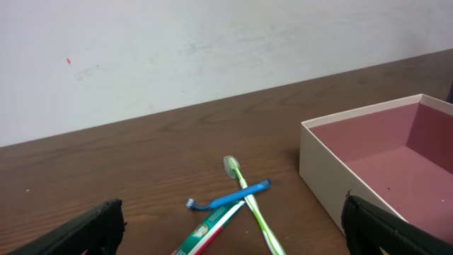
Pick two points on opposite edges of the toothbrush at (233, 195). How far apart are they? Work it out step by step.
Actual span ≈ 11.7 cm
Opposite edges: (187, 207), (269, 186)
Span in pixels = sqrt((269 - 187)^2 + (207 - 186)^2) = 85 px
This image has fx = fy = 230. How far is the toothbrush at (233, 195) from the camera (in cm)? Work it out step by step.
Depth = focal length * actual span / span in pixels = 230 * 11.7 / 85 = 31.7 cm
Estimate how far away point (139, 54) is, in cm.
53.9
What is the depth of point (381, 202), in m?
0.179
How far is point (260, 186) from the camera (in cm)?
31.5
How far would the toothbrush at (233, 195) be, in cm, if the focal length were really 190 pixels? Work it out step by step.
Depth = focal length * actual span / span in pixels = 190 * 11.7 / 85 = 26.2 cm
